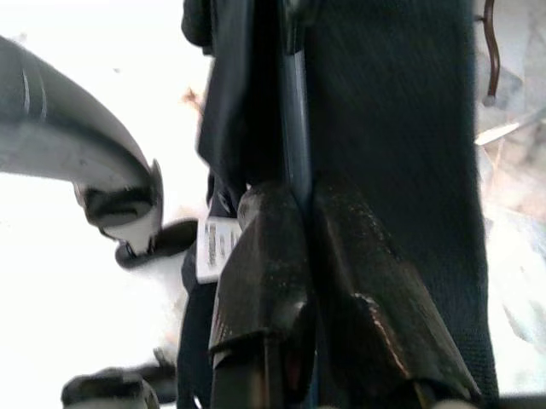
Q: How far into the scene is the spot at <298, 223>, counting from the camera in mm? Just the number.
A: 70
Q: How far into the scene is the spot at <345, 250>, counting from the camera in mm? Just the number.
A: 61
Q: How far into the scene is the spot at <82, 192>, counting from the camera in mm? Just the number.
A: 390
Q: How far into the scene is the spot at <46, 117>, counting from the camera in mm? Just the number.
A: 261
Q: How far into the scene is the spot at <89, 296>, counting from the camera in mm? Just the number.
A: 698
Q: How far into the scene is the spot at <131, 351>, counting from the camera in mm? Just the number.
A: 663
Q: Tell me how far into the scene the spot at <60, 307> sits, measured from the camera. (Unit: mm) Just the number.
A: 690
